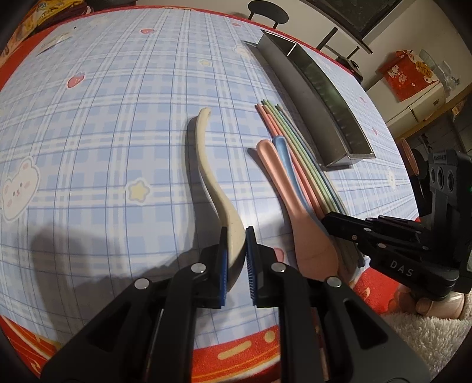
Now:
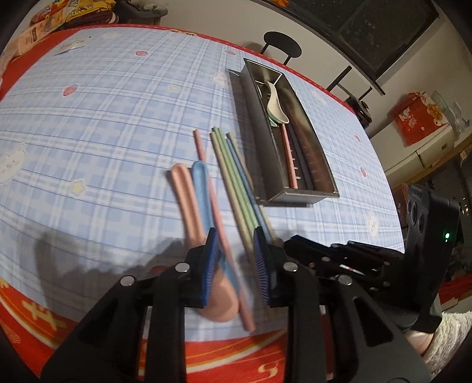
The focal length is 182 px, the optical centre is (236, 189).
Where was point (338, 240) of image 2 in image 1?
[374, 195]
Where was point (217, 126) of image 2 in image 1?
[265, 98]
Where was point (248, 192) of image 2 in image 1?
[313, 161]
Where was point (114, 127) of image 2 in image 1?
[158, 109]
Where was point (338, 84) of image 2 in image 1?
[325, 45]
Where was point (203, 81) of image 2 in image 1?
[229, 54]
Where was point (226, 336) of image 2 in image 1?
hidden
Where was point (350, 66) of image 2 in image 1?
[336, 28]
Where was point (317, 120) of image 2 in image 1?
hidden
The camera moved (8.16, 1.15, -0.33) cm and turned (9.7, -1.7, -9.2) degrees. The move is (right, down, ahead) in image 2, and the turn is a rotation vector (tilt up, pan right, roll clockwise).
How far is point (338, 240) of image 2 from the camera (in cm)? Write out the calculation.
Same point in image 1: (374, 195)
Lens distortion: too large to triangulate
Depth ≈ 23.0 cm
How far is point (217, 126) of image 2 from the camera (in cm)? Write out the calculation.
Same point in image 1: (265, 98)
Lens distortion: too large to triangulate
Depth ≈ 22.7 cm
